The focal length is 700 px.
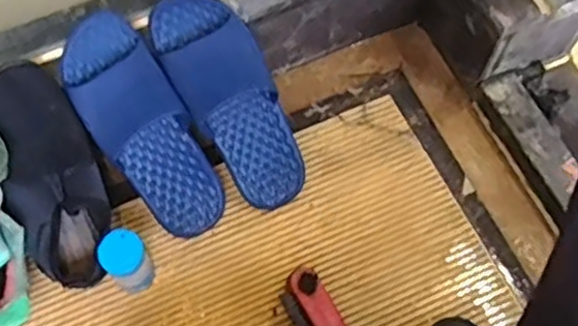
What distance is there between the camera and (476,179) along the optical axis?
90.6cm

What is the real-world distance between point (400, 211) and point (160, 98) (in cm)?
32.7

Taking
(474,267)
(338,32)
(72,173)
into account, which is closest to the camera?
(72,173)

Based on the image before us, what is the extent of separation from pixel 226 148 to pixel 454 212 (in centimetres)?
29.3

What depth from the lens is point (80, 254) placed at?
805mm

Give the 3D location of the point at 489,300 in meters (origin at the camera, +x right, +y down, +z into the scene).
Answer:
(0.233, 0.160, 0.821)

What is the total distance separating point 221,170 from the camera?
0.86 m

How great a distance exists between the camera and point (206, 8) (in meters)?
0.79

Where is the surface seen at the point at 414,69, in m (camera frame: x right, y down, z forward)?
(0.171, -0.127, 0.973)

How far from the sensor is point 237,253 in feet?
2.77

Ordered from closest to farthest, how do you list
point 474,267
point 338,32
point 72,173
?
point 72,173, point 474,267, point 338,32

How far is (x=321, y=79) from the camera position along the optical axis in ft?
3.17

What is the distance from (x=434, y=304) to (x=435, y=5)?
38.9cm

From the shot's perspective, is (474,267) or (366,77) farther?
(366,77)

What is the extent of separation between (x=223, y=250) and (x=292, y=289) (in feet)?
0.35

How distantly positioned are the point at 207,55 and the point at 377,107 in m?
0.25

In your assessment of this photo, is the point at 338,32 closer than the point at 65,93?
No

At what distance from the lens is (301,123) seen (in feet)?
3.09

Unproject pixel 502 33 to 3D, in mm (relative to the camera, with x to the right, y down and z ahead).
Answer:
(246, -149, 829)

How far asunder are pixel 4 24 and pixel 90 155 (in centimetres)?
36.8

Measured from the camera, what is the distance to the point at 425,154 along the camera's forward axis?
35.74 inches

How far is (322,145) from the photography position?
0.90 m
